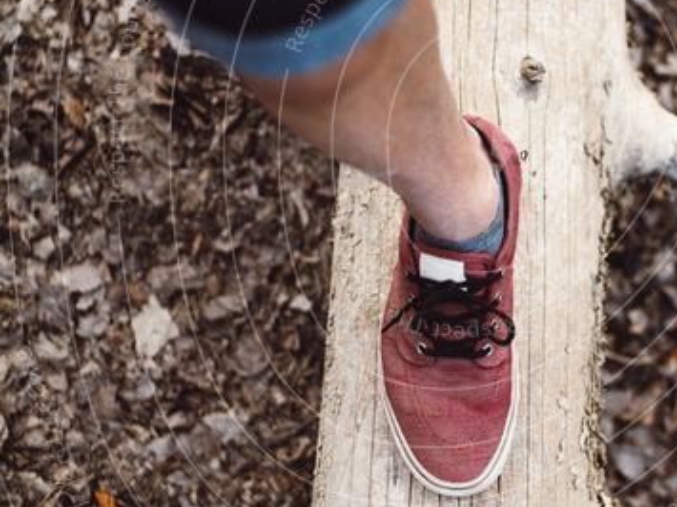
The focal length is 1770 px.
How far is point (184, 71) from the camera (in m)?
1.712
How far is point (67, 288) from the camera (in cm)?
163.9
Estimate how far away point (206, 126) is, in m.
1.712
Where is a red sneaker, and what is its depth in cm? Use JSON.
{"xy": [454, 351], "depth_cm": 130.1}
